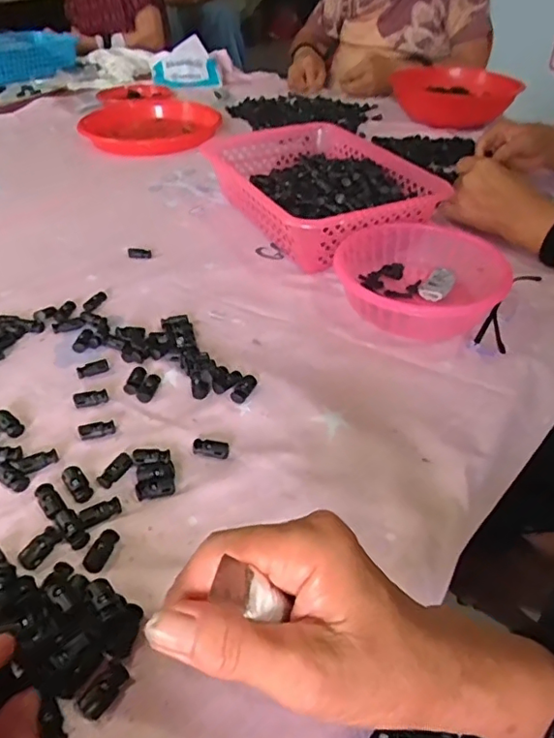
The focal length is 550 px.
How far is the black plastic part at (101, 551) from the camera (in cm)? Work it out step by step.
Opposite edges: (113, 530), (88, 572)
Real size ~ 3.2 cm
Size in the image = sqrt((113 - 88)**2 + (572 - 530)**2) = 49 px
Distance = focal length * real size / size in the image = 550 * 3.2 / 49 = 35.9 cm
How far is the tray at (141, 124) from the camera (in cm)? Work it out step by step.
Opposite edges: (77, 129), (222, 121)
Real size ~ 26.7 cm
Size in the image = sqrt((222 - 77)**2 + (129 - 121)**2) = 145 px
Distance = focal length * real size / size in the image = 550 * 26.7 / 145 = 101.3 cm
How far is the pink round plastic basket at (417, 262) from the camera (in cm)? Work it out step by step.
Opposite edges: (333, 260), (511, 287)
Real size ~ 19.1 cm
Size in the image = sqrt((511 - 333)**2 + (287 - 260)**2) = 180 px
Distance = focal length * real size / size in the image = 550 * 19.1 / 180 = 58.4 cm
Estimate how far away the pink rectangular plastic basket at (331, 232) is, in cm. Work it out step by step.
Opposite edges: (219, 185), (450, 185)
Real size ~ 30.7 cm
Size in the image = 450 - 219 = 231 px
Distance = focal length * real size / size in the image = 550 * 30.7 / 231 = 73.1 cm
